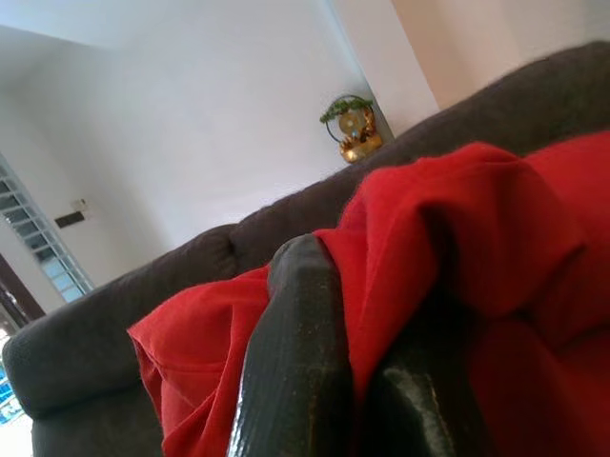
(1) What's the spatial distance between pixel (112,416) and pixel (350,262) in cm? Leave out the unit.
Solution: 92.4
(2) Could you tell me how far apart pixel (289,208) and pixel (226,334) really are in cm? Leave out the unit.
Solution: 54.1
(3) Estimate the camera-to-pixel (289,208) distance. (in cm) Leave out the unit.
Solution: 63.8
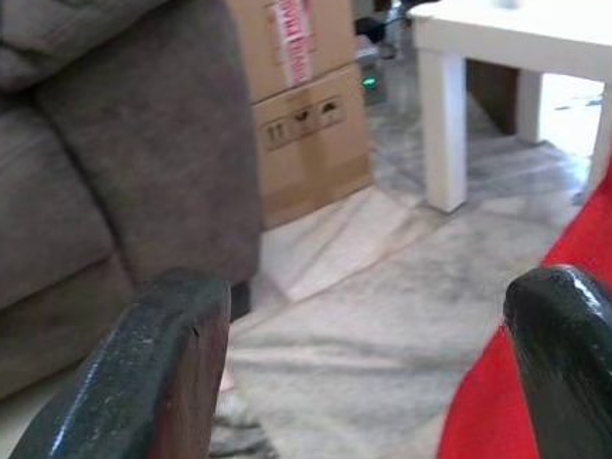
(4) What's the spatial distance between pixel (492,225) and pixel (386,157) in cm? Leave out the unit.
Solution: 28.6
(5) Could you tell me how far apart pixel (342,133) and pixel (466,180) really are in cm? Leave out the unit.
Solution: 24.1
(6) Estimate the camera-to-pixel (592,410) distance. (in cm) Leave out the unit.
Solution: 6.7
